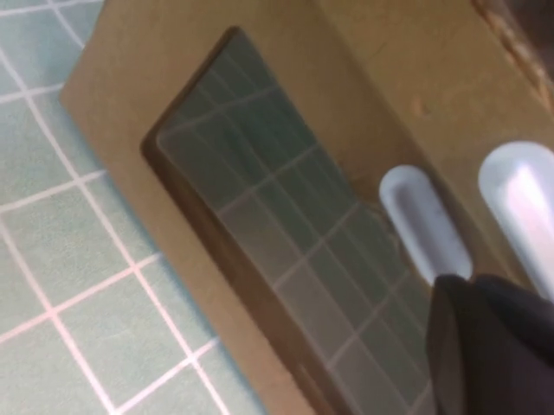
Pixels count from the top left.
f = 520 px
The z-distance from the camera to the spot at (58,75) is 0.28m.
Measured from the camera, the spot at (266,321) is 0.23m away.
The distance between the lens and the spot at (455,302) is 0.10m.
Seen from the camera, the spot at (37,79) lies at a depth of 0.28m.
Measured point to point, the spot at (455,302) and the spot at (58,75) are 0.25m apart.
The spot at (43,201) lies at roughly 0.25m from the camera.
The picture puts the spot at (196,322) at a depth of 0.26m.
